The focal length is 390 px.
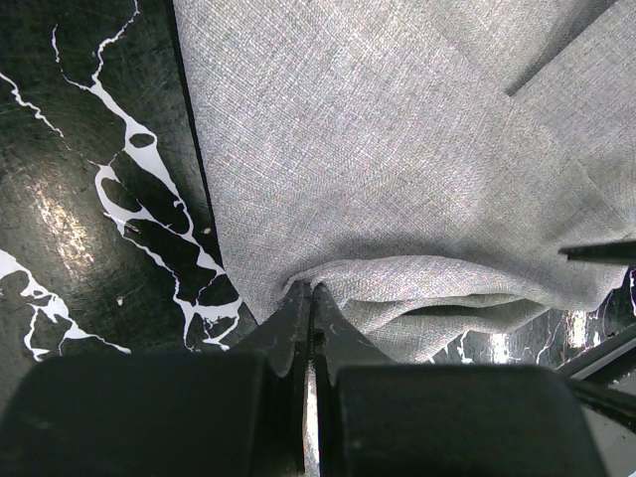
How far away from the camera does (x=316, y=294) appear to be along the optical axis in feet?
0.440

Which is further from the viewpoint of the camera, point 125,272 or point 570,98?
point 570,98

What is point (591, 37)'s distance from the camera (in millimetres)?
166

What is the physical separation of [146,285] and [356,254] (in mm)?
81

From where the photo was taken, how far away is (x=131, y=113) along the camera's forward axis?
0.405 ft

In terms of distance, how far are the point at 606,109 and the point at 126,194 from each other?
210 mm

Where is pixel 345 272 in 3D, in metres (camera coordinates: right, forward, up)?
(0.010, 0.146, -0.012)

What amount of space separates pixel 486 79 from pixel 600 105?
0.230 ft

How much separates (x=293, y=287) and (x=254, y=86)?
0.232 feet

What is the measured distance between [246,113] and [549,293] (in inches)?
6.35

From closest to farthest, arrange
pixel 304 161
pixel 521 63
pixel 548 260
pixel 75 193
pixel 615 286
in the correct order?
pixel 75 193 → pixel 304 161 → pixel 521 63 → pixel 548 260 → pixel 615 286

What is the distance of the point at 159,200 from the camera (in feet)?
0.438

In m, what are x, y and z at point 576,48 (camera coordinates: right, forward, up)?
(0.113, 0.168, 0.085)

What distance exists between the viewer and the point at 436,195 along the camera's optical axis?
0.517ft

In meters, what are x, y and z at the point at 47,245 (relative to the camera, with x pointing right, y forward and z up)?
(-0.088, 0.123, -0.001)

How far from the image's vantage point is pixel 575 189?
17.8cm

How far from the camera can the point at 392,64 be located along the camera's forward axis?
0.142 metres

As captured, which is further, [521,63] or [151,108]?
[521,63]

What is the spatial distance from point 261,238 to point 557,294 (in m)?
0.151

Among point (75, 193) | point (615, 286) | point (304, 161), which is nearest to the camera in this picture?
point (75, 193)

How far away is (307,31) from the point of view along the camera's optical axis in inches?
5.17

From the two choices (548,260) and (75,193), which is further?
(548,260)

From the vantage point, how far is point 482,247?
0.586ft
